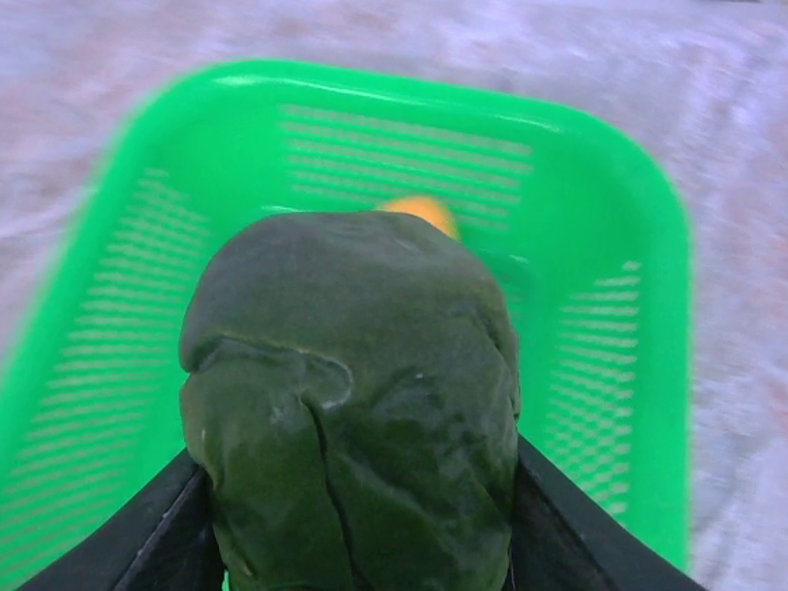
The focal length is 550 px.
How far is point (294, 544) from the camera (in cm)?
6.5
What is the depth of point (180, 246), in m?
0.299
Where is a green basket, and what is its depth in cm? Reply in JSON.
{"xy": [566, 208], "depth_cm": 27.9}
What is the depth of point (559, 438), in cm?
26.4
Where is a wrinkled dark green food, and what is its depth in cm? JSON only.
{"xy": [352, 399], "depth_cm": 6.4}
